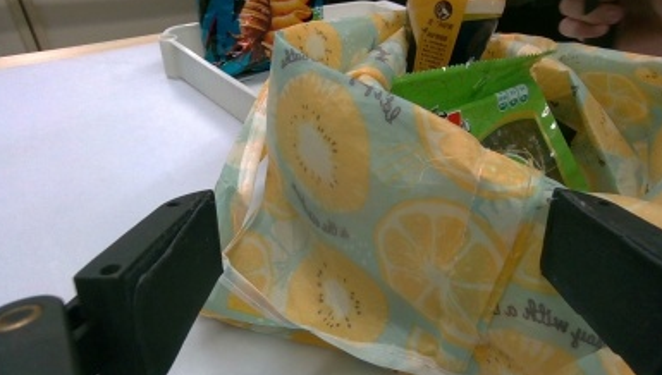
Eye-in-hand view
The distance from the camera to pixel column 36, row 35 is 118.9 cm.
In this photo, of pixel column 200, row 102 and pixel column 202, row 298, the one closer to the camera is pixel column 202, row 298.
Measured from the camera, pixel column 169, row 324 is 7.1 cm away.
Of pixel column 649, row 351 and pixel column 164, row 9, the one farther from the camera is pixel column 164, row 9.
The range from the camera to pixel column 71, row 308 is 6.2 cm.
